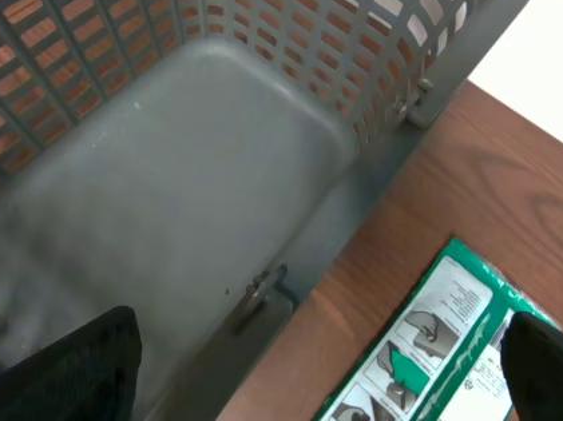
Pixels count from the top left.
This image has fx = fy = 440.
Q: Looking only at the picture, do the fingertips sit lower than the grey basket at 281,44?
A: Yes.
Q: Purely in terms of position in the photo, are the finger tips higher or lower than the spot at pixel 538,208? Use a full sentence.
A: The finger tips are lower in the photo.
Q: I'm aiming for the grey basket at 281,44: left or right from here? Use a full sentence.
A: To grasp the grey basket at 281,44, the jaws have to slide left.
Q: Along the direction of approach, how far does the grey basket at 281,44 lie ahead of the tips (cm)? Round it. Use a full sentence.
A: Moving straight along its axis, the tool tip reaches the level of the grey basket at 281,44 after 40 cm.
